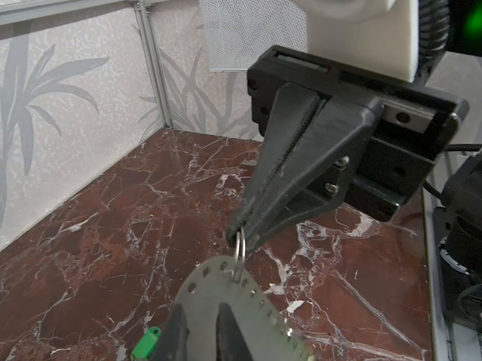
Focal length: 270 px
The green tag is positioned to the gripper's left.
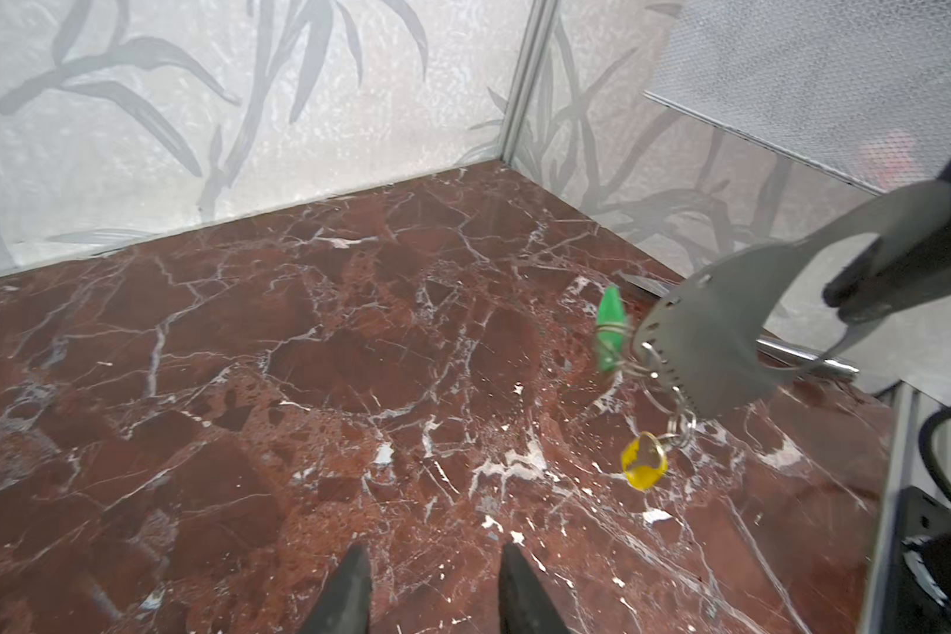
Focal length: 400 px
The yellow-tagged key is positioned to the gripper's right.
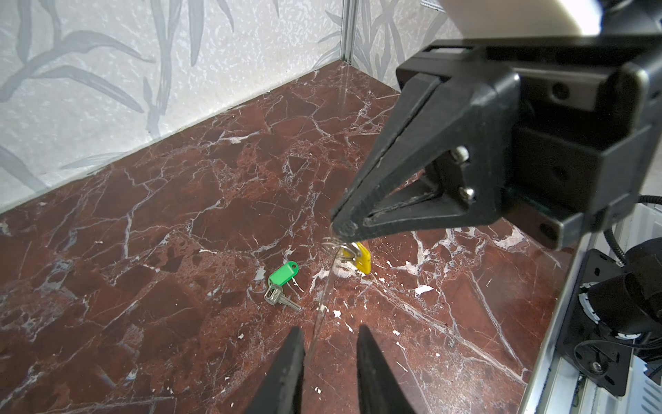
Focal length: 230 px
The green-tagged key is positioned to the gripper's left.
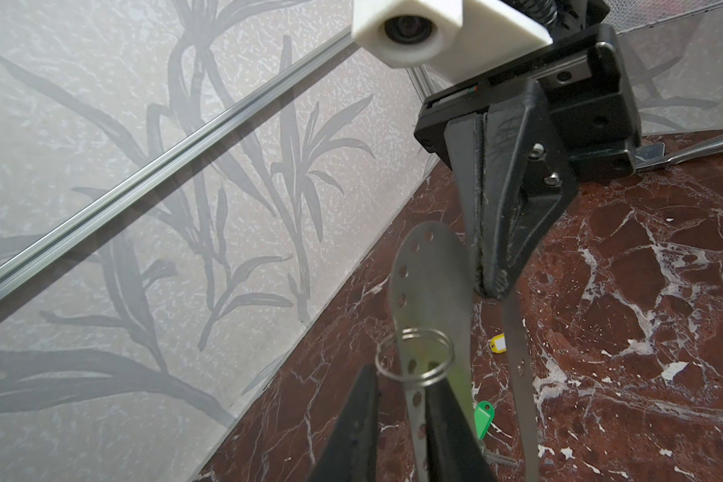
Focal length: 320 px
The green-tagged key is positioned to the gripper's right.
